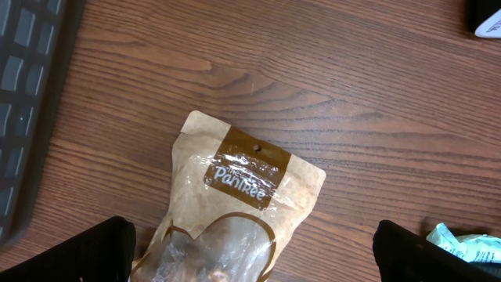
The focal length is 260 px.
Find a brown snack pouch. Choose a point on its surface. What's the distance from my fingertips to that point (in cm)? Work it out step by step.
Where the fingertips would meet: pixel (248, 231), depth: about 9.5 cm
Brown snack pouch: pixel (246, 189), depth: about 25.0 cm
Ahead = object depth - fingertip depth = 25.0 - 9.5 = 15.5 cm
Right of the fingertips: about -0.4 cm
Down from the fingertips: about 1.3 cm
Distance = sqrt(ahead^2 + right^2 + down^2) = sqrt(15.5^2 + (-0.4)^2 + 1.3^2) = 15.6 cm
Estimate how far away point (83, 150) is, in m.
0.267
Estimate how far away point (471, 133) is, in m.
0.268
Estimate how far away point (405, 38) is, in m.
0.267
